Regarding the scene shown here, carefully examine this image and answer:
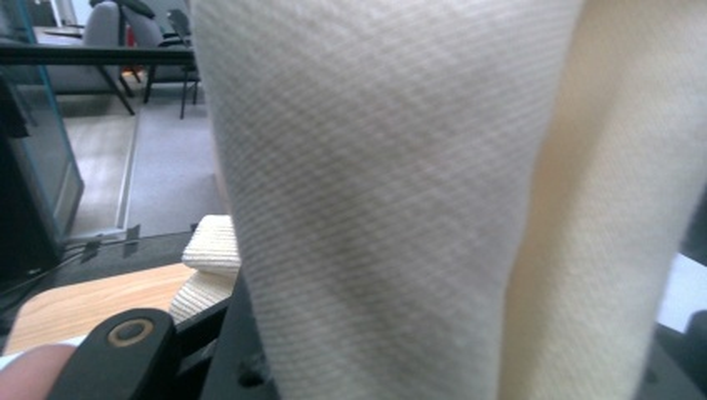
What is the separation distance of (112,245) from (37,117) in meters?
0.54

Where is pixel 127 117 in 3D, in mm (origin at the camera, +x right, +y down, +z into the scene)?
(-1770, -648, 2815)

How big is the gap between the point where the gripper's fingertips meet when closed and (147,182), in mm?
2174

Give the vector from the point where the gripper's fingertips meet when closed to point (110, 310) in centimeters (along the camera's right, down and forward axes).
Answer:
(-26.2, 11.3, 26.1)

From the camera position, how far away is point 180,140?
2472mm

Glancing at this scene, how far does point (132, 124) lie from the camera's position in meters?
2.70

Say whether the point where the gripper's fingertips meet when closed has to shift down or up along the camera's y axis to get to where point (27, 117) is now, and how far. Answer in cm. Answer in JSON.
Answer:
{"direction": "up", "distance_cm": 26.7}

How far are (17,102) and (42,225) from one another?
0.38 m

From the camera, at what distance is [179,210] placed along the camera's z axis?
174.7cm

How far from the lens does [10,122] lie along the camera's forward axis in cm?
102.0

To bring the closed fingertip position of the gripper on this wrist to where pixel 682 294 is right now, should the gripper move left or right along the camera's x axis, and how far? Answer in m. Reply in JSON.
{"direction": "right", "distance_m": 0.398}

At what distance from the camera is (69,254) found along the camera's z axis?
1393 millimetres

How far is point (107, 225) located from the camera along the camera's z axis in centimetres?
159.7

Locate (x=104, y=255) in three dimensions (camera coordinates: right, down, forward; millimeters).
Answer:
(-976, 218, 1405)

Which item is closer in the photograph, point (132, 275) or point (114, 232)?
point (132, 275)

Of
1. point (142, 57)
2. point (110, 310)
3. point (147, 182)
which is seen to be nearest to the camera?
point (110, 310)

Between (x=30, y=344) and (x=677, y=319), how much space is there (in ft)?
2.21

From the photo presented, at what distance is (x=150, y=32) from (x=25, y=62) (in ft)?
8.45

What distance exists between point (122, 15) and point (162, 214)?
2.06 m

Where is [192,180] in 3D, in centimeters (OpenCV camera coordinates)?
(-89.6, -10.8, 201.0)

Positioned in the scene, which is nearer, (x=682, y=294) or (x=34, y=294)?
(x=682, y=294)

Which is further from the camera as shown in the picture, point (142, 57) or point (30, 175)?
point (30, 175)

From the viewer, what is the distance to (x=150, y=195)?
6.052ft

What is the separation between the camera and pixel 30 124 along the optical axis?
116.5 centimetres

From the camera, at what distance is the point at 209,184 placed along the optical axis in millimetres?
1987

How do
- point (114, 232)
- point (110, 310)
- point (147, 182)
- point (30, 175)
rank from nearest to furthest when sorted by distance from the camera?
1. point (110, 310)
2. point (30, 175)
3. point (114, 232)
4. point (147, 182)

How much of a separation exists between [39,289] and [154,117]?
1.98 m
